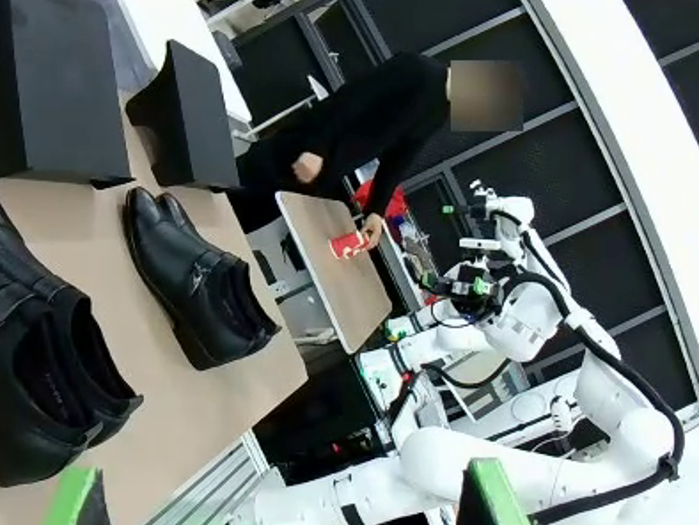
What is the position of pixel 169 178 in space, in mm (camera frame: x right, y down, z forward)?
(-287, -138, 999)

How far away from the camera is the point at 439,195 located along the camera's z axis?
4.82m

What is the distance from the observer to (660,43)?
4.03 metres

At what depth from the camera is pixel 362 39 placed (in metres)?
4.86

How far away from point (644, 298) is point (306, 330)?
8.793 feet

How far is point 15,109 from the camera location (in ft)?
1.89

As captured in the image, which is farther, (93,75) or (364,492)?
(364,492)

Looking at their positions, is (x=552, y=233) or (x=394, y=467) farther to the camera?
(x=552, y=233)

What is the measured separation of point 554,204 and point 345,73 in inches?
75.08

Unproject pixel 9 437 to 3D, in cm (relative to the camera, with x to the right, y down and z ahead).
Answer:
(-24.6, 12.6, 41.0)

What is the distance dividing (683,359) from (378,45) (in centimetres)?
332.8

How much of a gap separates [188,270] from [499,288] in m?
0.57

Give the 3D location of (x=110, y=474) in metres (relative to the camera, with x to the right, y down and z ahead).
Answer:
(-0.234, 0.209, 0.580)

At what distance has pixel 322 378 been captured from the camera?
2.20 metres

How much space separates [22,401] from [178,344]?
41.6 cm

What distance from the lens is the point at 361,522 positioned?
3.333 feet

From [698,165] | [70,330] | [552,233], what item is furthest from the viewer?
[552,233]

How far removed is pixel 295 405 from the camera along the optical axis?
7.417 feet

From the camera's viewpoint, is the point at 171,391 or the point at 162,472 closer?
the point at 162,472

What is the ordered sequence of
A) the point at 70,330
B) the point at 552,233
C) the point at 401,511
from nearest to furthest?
the point at 70,330 < the point at 401,511 < the point at 552,233

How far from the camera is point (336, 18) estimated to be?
492.3cm

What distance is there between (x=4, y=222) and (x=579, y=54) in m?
4.42

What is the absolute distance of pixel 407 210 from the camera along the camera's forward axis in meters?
4.79
